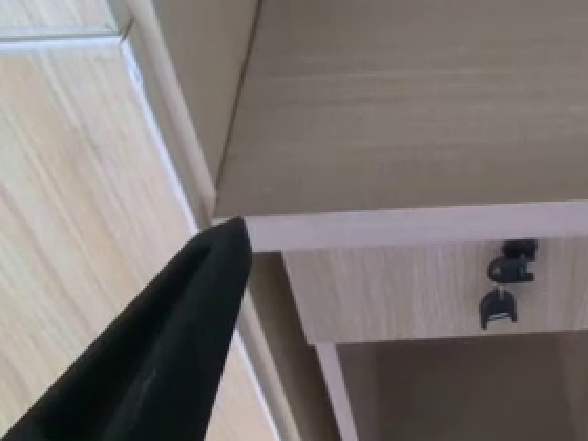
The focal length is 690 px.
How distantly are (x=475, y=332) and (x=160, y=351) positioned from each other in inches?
16.15

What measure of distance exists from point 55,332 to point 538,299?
32.5cm

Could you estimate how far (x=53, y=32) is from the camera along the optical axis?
0.332 m

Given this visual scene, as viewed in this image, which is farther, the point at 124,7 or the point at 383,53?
the point at 383,53

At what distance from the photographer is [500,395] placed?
92.3 centimetres

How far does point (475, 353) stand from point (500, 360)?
0.128ft

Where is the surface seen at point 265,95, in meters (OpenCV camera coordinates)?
(-0.016, -0.082, 0.480)

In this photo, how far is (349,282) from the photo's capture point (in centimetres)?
45.2

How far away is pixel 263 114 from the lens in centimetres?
46.6

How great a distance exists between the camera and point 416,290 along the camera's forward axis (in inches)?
17.70

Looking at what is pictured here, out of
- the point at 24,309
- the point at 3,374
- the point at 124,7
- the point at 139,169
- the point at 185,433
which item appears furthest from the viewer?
the point at 3,374

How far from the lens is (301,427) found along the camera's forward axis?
61.8 centimetres

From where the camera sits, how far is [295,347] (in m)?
0.582

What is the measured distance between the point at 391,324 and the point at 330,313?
1.73 inches

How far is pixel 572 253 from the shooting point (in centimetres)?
41.6

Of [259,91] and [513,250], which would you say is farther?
[259,91]

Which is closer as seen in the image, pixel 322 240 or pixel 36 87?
pixel 36 87

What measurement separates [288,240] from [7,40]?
0.542 ft

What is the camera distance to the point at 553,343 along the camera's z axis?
0.960 metres

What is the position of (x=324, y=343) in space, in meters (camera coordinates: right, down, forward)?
(0.024, 0.091, 0.504)

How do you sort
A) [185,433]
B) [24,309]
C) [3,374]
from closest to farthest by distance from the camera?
[185,433] < [24,309] < [3,374]

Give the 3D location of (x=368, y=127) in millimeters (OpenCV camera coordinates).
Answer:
(49, -59, 442)

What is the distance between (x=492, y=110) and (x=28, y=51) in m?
0.262
